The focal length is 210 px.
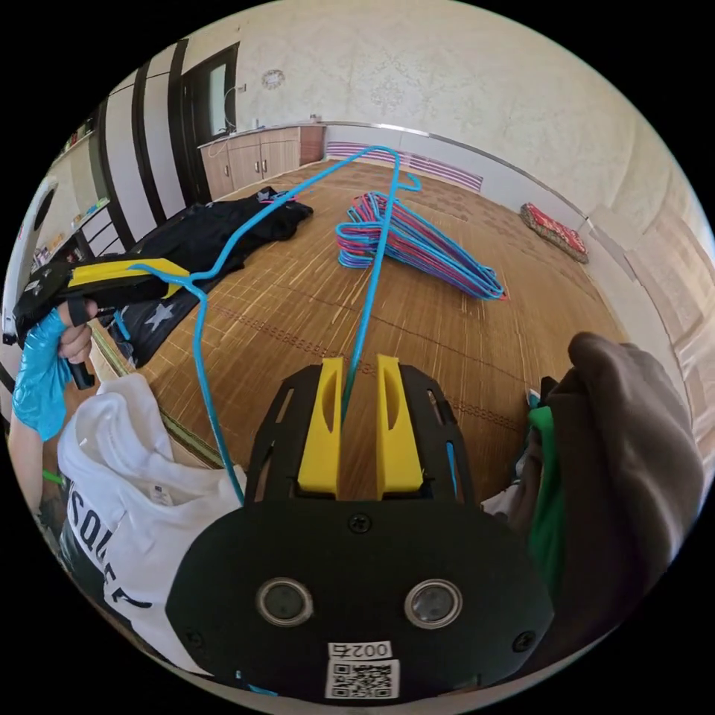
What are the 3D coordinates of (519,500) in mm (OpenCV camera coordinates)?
(182, 158, 165)

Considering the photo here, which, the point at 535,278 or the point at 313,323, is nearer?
the point at 313,323

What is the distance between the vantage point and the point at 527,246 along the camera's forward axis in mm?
832

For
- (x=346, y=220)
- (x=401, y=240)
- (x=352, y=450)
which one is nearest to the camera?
(x=352, y=450)

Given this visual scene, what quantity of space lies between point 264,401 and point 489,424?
34.9 centimetres

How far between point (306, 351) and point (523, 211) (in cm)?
214.8

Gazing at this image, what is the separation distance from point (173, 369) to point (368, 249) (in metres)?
0.438

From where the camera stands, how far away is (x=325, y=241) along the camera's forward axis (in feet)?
1.689

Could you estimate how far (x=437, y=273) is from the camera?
453 millimetres

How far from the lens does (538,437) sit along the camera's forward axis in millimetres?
188

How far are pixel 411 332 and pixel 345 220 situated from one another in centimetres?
49.8

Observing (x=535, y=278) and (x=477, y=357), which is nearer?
(x=477, y=357)

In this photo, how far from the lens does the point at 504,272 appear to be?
1.888 ft

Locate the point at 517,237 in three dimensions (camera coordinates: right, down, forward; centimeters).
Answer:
(89.1, -70.1, 86.8)

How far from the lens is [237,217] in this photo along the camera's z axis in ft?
1.648

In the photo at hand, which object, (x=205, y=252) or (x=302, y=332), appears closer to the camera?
(x=302, y=332)

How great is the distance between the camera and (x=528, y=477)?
0.169m

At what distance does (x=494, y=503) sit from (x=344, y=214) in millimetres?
871

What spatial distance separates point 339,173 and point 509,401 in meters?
1.650

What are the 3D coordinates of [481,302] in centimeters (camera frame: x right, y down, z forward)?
(30.1, -14.8, 46.0)

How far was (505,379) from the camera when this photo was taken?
346mm

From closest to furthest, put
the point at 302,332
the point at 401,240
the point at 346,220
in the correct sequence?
the point at 302,332 < the point at 401,240 < the point at 346,220

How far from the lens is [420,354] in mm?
350
